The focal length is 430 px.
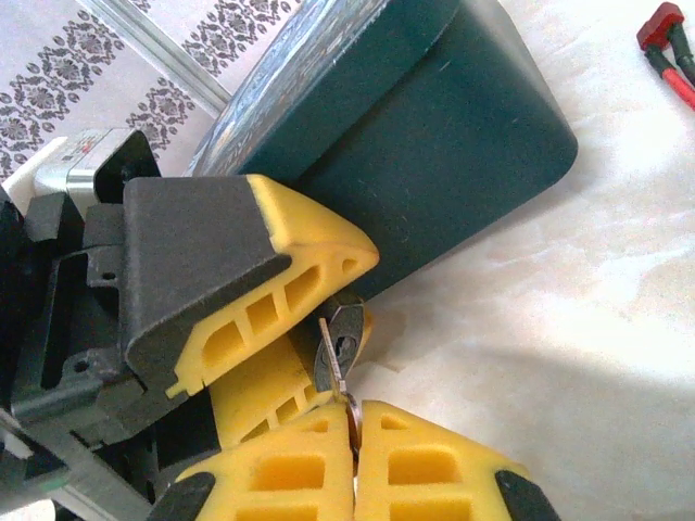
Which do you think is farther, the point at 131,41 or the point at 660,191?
the point at 131,41

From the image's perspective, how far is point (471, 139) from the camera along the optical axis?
11.9 centimetres

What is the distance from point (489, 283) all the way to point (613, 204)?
46 mm

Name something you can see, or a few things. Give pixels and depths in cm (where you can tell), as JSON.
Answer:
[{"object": "blue painted tin", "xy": [434, 130], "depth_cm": 11.7}, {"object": "padlock", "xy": [345, 331], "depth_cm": 12.2}, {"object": "key", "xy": [331, 364]}, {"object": "thin dark wire", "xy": [682, 47]}]

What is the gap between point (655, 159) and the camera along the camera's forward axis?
0.13 metres

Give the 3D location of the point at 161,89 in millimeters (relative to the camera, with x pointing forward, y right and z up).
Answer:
(711, -313, 295)

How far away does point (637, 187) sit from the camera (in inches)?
5.19

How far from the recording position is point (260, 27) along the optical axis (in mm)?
609

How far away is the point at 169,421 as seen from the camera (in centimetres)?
11.6

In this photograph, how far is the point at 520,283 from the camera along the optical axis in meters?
0.14

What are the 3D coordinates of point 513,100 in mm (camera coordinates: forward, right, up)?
(111, 43, 43)

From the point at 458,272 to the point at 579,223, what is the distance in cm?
4.5

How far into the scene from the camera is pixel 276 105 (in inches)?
5.00

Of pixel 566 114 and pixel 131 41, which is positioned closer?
pixel 566 114

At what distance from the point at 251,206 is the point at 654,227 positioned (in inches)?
4.47

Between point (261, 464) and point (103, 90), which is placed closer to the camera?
point (261, 464)

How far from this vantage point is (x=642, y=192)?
0.13 meters

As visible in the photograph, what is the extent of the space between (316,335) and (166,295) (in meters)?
0.04
